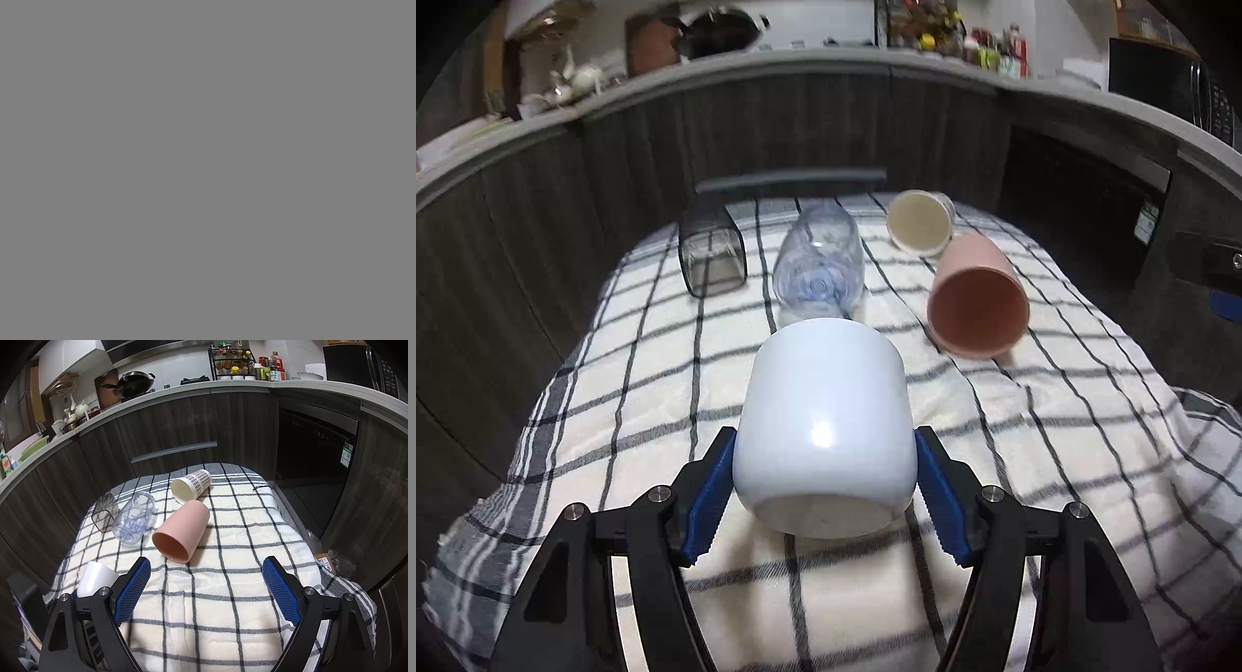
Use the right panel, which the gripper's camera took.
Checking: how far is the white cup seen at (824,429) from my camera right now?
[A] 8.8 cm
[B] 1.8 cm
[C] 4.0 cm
[A] 8.8 cm
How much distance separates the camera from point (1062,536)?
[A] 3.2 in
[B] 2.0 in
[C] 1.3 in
[B] 2.0 in
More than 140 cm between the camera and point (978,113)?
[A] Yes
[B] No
[B] No
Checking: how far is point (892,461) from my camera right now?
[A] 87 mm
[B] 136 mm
[A] 87 mm
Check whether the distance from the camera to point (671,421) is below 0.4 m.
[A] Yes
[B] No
[A] Yes
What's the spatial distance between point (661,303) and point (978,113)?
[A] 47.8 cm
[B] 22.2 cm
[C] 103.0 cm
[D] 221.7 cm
[C] 103.0 cm
